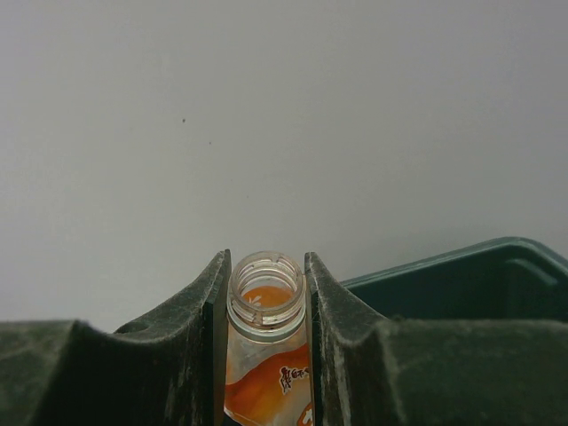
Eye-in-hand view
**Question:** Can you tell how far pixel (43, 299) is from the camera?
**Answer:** The z-distance from the camera to pixel (43, 299) is 47.8 cm.

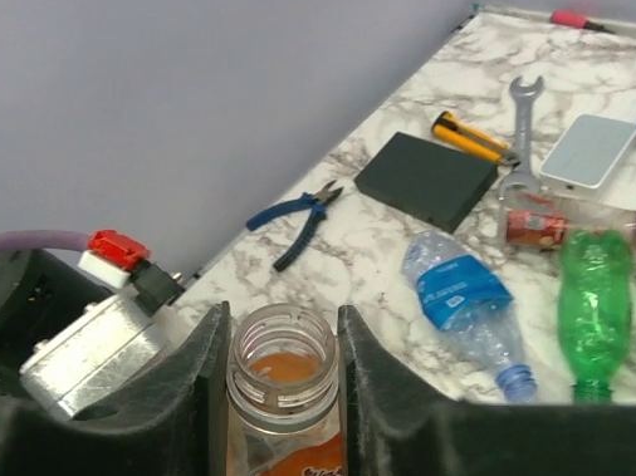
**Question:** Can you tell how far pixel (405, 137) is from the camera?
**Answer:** The z-distance from the camera to pixel (405, 137) is 68.4 cm.

